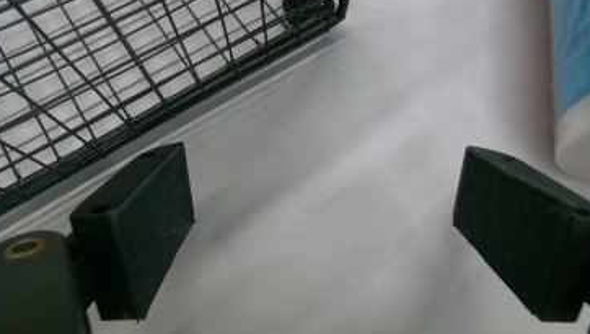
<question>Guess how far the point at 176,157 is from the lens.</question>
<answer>Close to 91 millimeters.</answer>
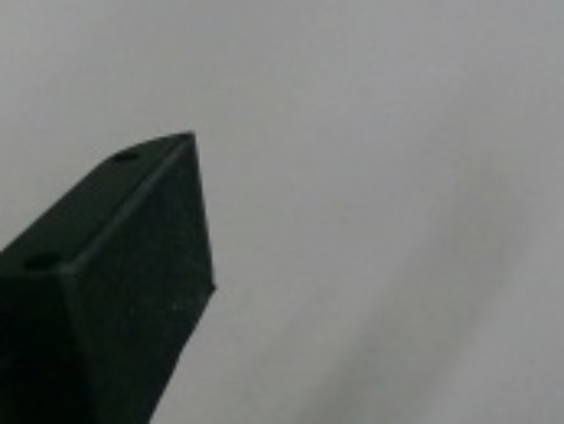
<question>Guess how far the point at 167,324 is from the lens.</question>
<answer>Close to 98 millimeters.</answer>
